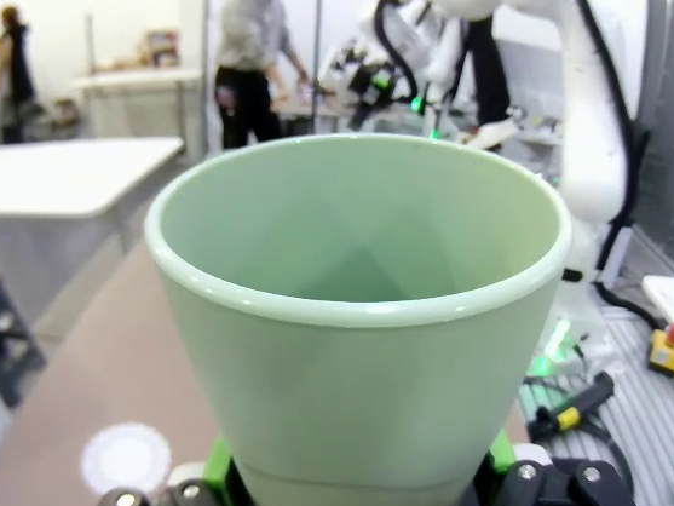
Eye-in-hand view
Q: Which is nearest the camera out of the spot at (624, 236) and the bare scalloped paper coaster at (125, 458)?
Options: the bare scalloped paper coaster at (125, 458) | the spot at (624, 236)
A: the bare scalloped paper coaster at (125, 458)
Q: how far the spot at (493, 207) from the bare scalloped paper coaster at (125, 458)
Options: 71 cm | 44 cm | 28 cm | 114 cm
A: 44 cm
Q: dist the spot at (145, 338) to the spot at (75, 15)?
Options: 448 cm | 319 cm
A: 448 cm
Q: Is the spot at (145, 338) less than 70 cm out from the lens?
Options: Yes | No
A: Yes
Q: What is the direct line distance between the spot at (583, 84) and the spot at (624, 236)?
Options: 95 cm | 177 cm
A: 177 cm
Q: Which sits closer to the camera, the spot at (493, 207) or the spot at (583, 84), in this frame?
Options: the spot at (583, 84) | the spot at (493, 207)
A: the spot at (493, 207)
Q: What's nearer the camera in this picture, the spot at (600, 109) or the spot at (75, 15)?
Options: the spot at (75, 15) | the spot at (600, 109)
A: the spot at (600, 109)
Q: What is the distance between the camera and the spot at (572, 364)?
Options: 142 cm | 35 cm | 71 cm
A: 71 cm
